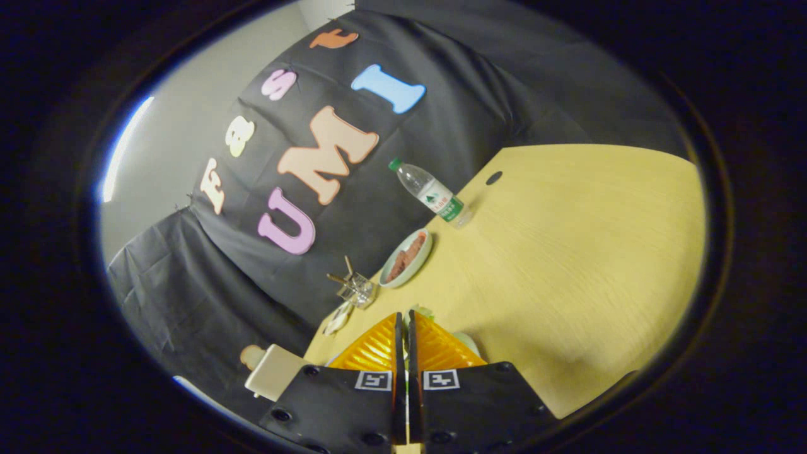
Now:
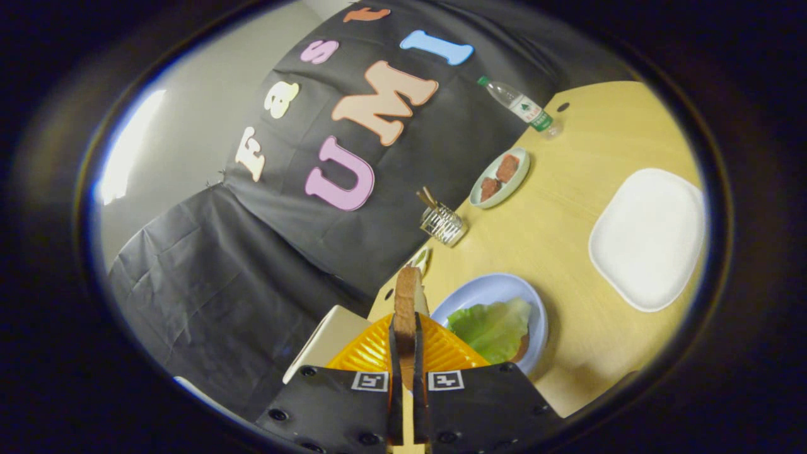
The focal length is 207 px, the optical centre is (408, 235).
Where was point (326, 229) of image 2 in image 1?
[277, 267]
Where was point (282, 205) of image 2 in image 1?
[239, 240]
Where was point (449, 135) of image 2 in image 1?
[381, 195]
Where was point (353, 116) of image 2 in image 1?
[295, 171]
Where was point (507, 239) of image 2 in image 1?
hidden
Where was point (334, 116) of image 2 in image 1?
[279, 168]
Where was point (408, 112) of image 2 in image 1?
[345, 171]
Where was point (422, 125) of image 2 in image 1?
[358, 184]
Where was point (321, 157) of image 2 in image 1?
[270, 206]
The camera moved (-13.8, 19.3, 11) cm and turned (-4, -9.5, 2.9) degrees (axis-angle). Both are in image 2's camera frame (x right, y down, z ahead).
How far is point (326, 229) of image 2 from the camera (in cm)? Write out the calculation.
Same point in image 1: (277, 267)
Lens distortion: too large to triangulate
Depth ≈ 93.6 cm
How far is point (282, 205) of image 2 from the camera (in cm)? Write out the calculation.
Same point in image 1: (239, 240)
Lens distortion: too large to triangulate
Depth ≈ 93.1 cm
